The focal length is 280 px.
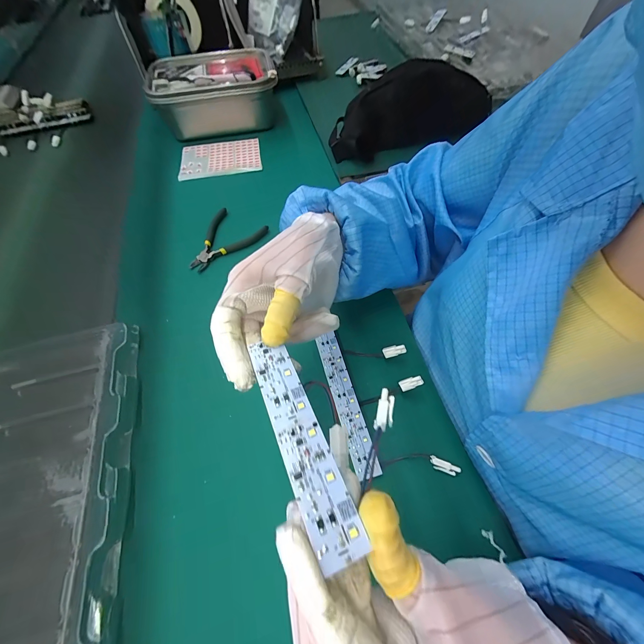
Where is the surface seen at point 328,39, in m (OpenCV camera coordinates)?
(0.015, -0.672, 0.677)

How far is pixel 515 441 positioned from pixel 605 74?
9.29 inches

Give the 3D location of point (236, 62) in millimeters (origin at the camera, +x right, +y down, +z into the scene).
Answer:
(-172, -519, 570)

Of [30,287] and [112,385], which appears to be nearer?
[112,385]

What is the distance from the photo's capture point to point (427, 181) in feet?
1.07

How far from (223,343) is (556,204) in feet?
0.72

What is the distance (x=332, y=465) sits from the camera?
14.2 cm

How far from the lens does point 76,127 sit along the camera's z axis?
0.62 m

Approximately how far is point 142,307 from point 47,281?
0.20 meters

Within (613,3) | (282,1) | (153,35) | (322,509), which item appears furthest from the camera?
(613,3)

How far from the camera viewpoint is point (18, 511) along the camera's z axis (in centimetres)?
26.4

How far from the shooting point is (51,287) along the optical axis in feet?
2.16

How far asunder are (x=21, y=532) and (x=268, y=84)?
711 millimetres

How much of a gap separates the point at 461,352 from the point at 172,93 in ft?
2.10

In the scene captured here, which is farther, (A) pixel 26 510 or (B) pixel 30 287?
(B) pixel 30 287

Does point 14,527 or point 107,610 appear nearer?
point 107,610

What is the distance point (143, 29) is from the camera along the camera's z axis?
57.0 cm

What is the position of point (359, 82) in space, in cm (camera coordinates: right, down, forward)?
(8.9, -56.4, 67.2)

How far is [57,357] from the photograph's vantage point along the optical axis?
348 mm

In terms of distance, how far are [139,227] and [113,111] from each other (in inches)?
10.09

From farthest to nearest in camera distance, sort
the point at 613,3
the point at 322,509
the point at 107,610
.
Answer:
the point at 613,3 > the point at 107,610 > the point at 322,509

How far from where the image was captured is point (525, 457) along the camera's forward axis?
0.596 feet

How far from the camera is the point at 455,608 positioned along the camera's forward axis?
11.5cm
